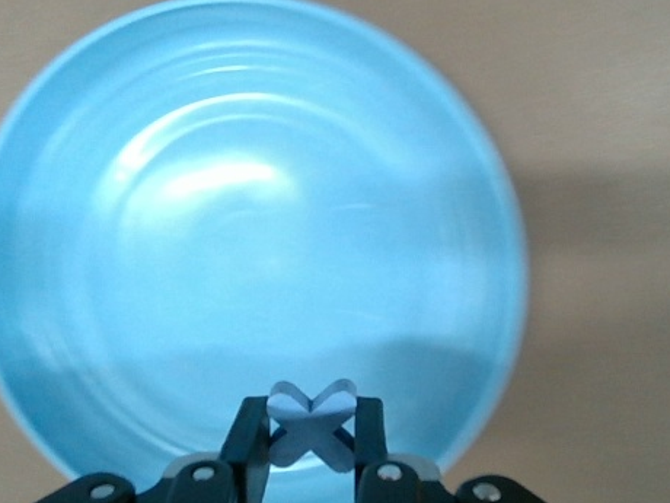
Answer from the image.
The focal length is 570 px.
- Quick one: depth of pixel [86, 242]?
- 0.22 m
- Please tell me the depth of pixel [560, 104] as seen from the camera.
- 0.21 m
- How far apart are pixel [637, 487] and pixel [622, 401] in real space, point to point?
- 0.04 m
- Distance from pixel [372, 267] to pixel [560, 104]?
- 0.09 m
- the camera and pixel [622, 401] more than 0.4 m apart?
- nope
